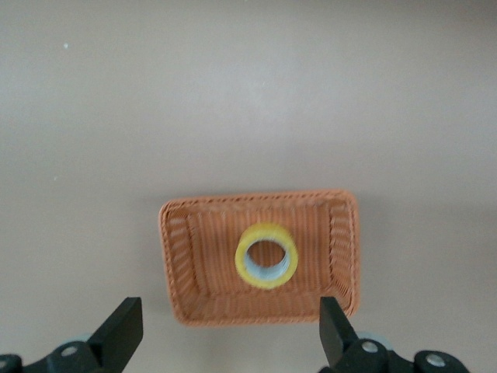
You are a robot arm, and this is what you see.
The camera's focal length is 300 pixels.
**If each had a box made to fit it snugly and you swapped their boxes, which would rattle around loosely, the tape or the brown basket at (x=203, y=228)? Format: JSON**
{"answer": "the tape"}

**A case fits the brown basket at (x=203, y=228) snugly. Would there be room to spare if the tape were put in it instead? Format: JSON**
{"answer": "yes"}

